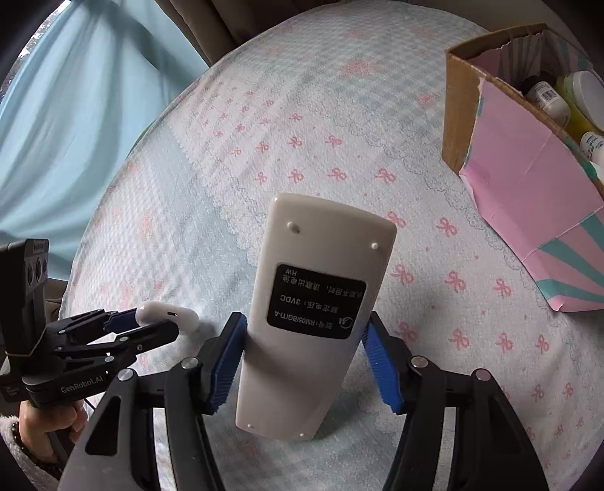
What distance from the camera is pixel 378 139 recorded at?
17.3cm

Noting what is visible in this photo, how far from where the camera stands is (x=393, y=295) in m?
0.14

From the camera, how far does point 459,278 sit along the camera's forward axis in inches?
5.07

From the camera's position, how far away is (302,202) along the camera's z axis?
3.40 inches

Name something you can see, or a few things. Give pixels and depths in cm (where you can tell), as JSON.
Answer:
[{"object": "light blue curtain", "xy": [76, 113]}, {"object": "white remote control", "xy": [312, 306], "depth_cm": 9.4}]

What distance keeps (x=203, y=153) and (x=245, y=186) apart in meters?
0.11

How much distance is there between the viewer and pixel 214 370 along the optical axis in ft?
0.23

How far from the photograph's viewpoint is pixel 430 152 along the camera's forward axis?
0.506 feet

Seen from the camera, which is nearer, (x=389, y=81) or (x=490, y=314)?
(x=490, y=314)

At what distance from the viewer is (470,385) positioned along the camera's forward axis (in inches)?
2.25

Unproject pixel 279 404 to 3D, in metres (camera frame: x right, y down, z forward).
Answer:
(-0.012, 0.077, 0.103)

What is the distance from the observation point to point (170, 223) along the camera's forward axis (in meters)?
0.25

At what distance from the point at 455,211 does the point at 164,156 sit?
0.41 meters

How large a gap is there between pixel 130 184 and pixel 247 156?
31.1 centimetres

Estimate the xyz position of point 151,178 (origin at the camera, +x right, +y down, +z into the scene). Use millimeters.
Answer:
(-254, -132, 312)

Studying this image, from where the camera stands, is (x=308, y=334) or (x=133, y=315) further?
(x=133, y=315)

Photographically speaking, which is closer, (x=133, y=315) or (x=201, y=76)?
(x=133, y=315)
